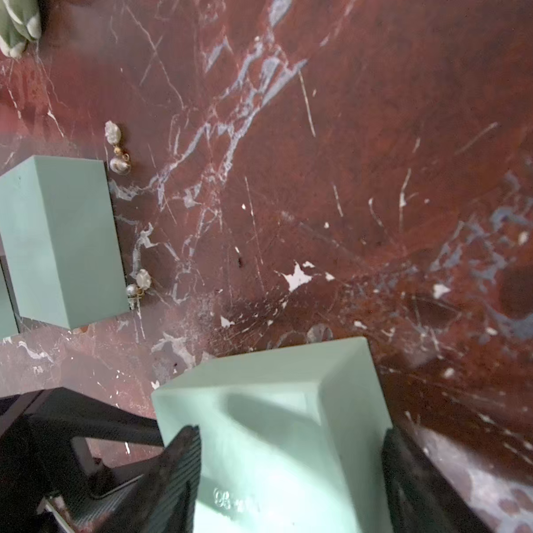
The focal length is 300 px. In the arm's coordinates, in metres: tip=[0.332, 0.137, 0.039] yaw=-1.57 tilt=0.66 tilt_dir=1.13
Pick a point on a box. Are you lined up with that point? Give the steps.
Box: at (276, 416)
Where the gripper would land, going straight down: (290, 438)
Error right in the image: about -0.001 m
Error up in the image: about 0.010 m
Image right, in the arm's axes = (cos(yaw), sin(yaw)) = (cos(-1.57), sin(-1.57)) = (0.001, -1.000)
Image up, in the arm's axes = (-sin(yaw), cos(yaw)) = (1.000, 0.001)
Move = error right * image right + error up * image up = -0.001 * (0.001, -1.000) + 0.010 * (1.000, 0.001) = (0.010, 0.001) m
Goal = tip + move = (0.332, 0.137) + (0.010, 0.001) = (0.342, 0.138) m
Distance to move = sqrt(0.010^2 + 0.001^2) = 0.010 m
Lined up (within 0.02 m)? 0.010 < 0.02, so yes
